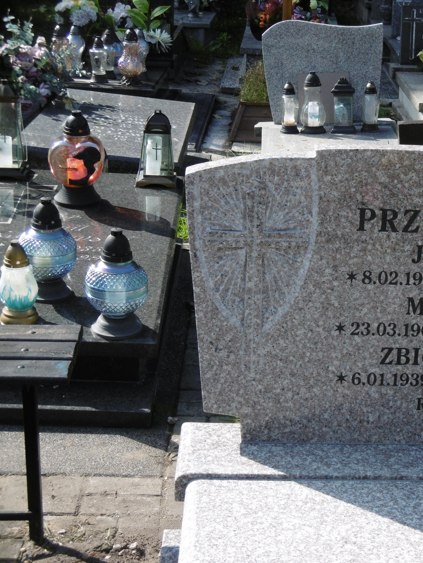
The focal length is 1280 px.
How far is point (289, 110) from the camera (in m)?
5.919
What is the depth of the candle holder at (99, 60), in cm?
720.0
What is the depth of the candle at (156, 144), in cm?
515.0
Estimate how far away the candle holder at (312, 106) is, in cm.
605.0
